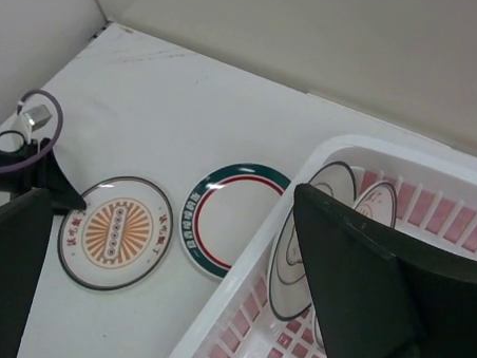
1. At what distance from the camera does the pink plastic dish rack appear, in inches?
From the viewpoint of this photo, the pink plastic dish rack is 16.9 in away.
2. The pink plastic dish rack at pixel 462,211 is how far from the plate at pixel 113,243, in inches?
The direct distance between the plate at pixel 113,243 and the pink plastic dish rack at pixel 462,211 works out to 17.3 in.
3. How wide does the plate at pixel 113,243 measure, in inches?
Measured across, the plate at pixel 113,243 comes to 7.1 in.
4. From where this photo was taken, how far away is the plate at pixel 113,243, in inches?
By my estimate, the plate at pixel 113,243 is 24.0 in from the camera.
